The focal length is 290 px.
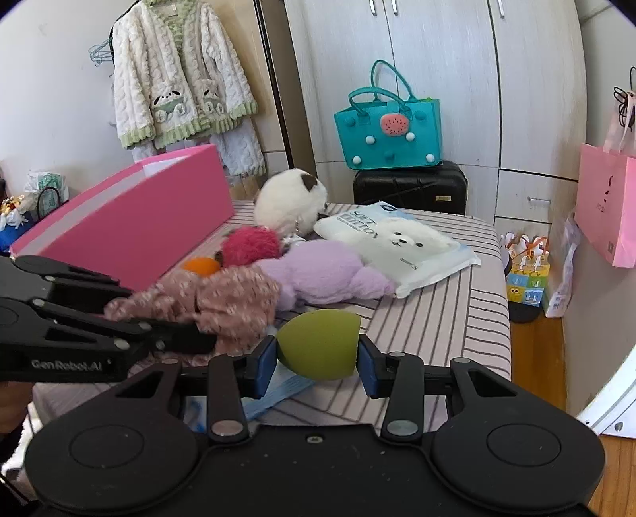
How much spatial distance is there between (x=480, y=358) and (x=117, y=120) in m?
1.12

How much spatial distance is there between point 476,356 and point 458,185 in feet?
2.38

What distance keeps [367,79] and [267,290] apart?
0.96 metres

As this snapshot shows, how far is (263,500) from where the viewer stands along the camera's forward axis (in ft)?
0.12

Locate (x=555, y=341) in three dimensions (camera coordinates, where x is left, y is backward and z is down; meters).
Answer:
(-0.902, -0.819, 0.239)

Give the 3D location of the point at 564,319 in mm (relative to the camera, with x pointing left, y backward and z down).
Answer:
(-975, -839, 164)

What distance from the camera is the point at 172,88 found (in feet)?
2.64

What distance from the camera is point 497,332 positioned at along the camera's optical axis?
0.601 feet

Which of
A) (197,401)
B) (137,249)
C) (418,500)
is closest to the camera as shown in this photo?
(418,500)

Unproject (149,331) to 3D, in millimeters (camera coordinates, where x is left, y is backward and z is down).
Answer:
(83, -133, 27)

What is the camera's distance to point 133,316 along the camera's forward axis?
0.14 metres

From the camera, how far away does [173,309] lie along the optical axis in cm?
15.6

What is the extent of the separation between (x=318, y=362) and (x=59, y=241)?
0.25 meters

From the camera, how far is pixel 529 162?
762 millimetres

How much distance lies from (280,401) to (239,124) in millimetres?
1249

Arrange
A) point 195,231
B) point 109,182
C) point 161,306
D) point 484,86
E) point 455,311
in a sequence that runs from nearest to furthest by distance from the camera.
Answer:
1. point 161,306
2. point 455,311
3. point 195,231
4. point 109,182
5. point 484,86

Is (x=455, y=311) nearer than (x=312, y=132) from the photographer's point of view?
Yes

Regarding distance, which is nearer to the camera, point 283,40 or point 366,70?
point 366,70

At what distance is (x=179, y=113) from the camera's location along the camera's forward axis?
2.828 ft

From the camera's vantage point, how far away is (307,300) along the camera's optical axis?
224mm

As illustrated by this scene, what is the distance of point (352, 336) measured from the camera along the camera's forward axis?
5.33 inches

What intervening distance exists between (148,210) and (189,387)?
26.5cm

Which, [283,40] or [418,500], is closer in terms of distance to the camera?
[418,500]
